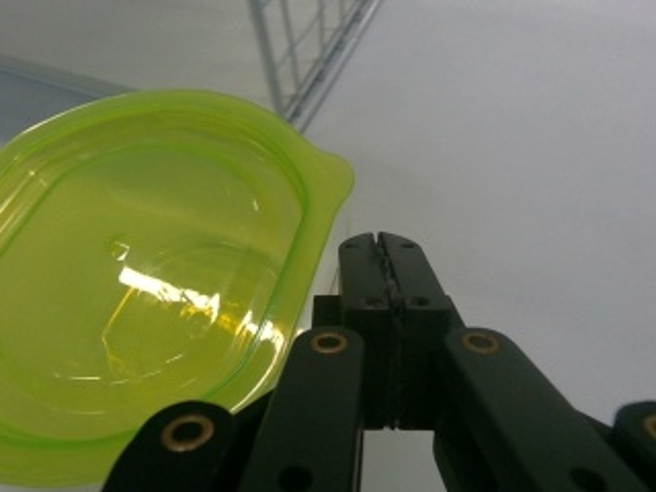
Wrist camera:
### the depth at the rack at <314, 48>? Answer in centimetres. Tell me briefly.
21.5 centimetres from the camera.

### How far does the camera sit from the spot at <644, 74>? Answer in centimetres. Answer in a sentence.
I'd estimate 21.0 centimetres.

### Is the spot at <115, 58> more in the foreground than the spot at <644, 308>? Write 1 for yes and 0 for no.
0

